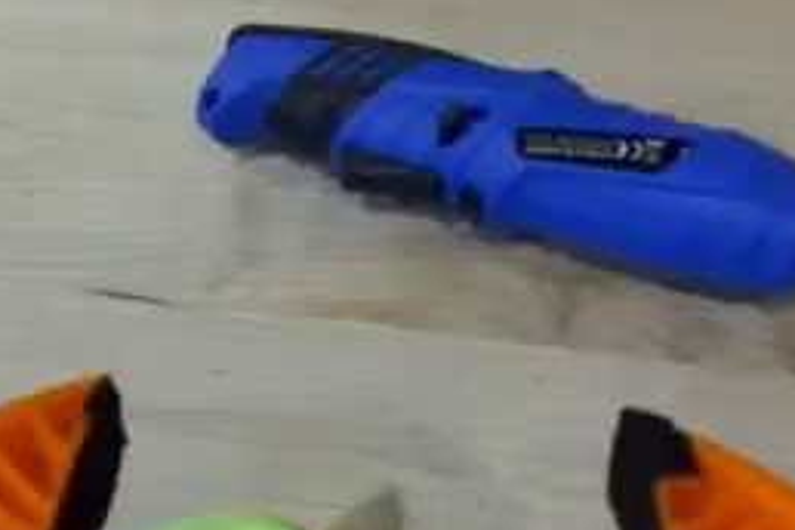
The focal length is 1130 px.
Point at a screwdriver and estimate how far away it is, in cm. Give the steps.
Position in the image: (469, 140)
Endpoints: (542, 242), (586, 94)
Apparent span = √((586 − 542)² + (242 − 94)²) = 154 px
Physical span ≈ 4.5 cm
Distance from the camera = focal length × physical span / apparent span = 1130 × 4.5 / 154 = 33.0 cm
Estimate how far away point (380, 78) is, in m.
0.35
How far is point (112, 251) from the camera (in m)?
0.40
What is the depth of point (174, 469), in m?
0.37
